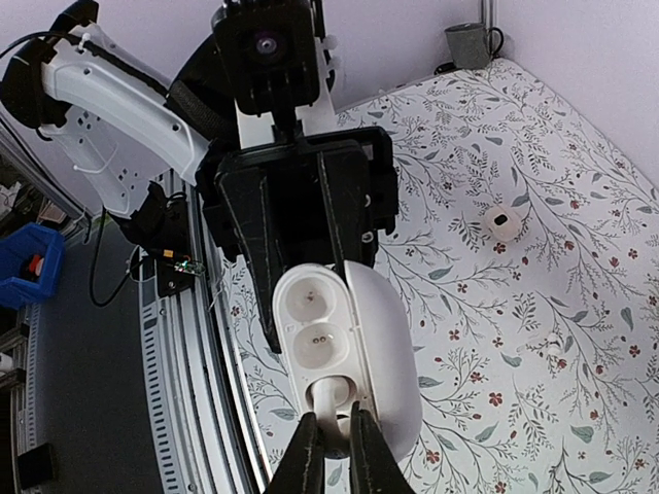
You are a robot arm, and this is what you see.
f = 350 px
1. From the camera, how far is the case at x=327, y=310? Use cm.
I'd say 10.4 cm.
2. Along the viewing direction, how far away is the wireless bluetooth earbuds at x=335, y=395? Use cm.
Close to 9.6 cm.
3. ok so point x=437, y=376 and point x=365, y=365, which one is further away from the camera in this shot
Point x=437, y=376, I'd say.
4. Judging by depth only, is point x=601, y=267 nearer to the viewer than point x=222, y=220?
no
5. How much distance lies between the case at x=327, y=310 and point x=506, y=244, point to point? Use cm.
Roughly 40.9 cm.
